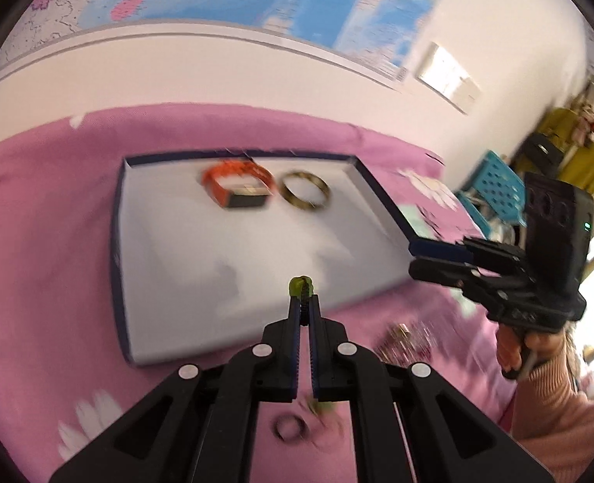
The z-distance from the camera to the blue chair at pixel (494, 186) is 25 inches.
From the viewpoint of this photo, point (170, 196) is 8 inches away.
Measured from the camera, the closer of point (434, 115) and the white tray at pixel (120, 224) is the white tray at pixel (120, 224).
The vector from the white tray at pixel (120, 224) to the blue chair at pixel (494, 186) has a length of 40 inches.
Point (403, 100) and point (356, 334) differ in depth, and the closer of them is point (356, 334).
